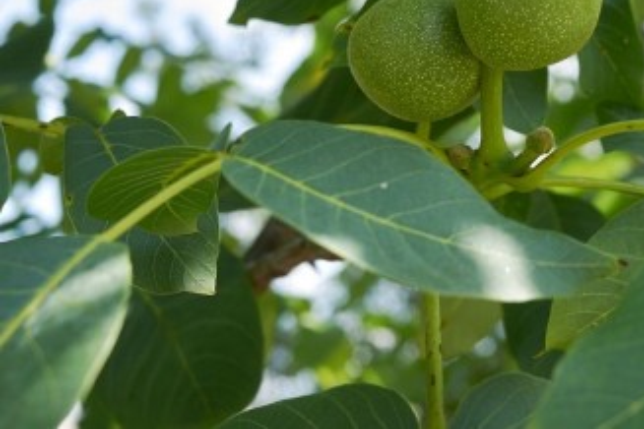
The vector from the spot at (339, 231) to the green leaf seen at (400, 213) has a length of 19 mm.
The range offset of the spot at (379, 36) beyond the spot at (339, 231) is 119 mm.
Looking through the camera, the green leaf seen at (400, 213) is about 548 mm away.
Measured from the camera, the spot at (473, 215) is 550 mm away.
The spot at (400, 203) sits 552 mm from the camera.
